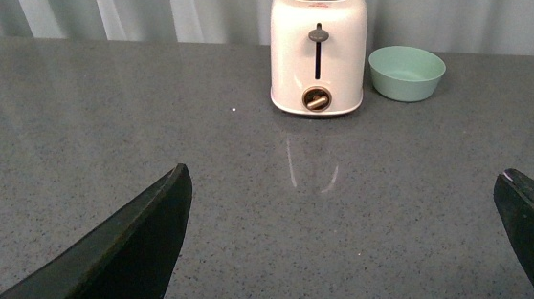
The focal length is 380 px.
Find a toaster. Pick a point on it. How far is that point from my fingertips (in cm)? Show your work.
Where the fingertips would meet: pixel (339, 180), depth ≈ 10.2 cm
Toaster: pixel (318, 34), depth ≈ 45.4 cm
Ahead = object depth − fingertip depth = 45.4 − 10.2 = 35.2 cm
Right of the fingertips ≈ 0.6 cm
Down from the fingertips ≈ -9.9 cm
Straight-line distance = √(ahead² + right² + down²) = √(35.2² + 0.6² + (-9.9)²) = 36.6 cm
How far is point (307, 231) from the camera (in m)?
0.384
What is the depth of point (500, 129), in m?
0.538
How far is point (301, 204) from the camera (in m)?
0.413
